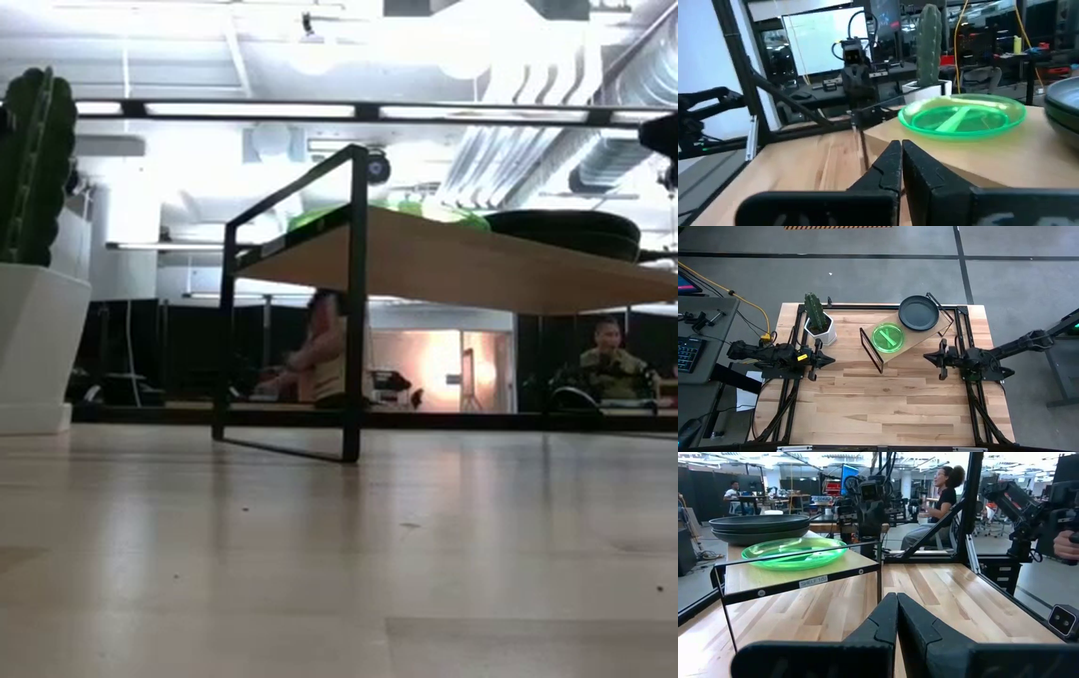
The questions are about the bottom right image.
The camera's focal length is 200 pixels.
range to the point at (696, 568) = 2.92 meters
real distance the point at (733, 551) to the point at (938, 567) = 0.61 meters
depth of the point at (938, 567) = 0.74 meters
